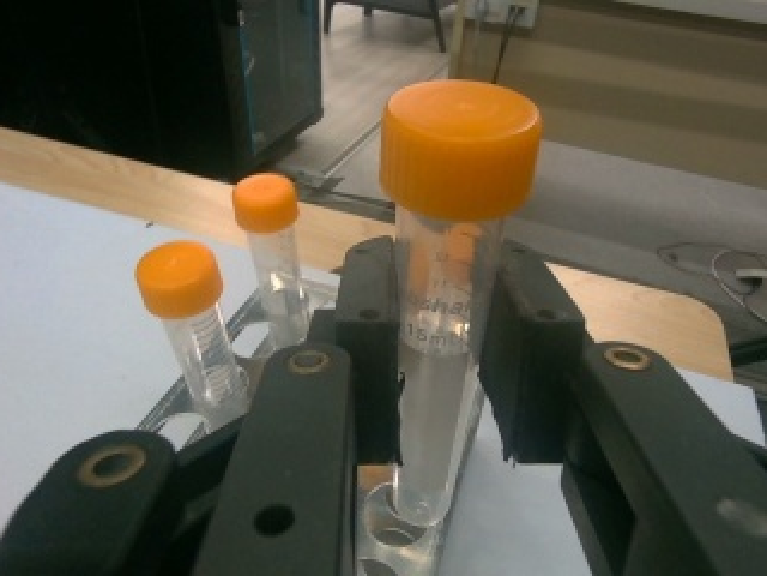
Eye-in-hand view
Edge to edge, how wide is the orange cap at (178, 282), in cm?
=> about 1.9 centimetres
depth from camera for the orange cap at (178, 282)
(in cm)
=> about 13.4 centimetres
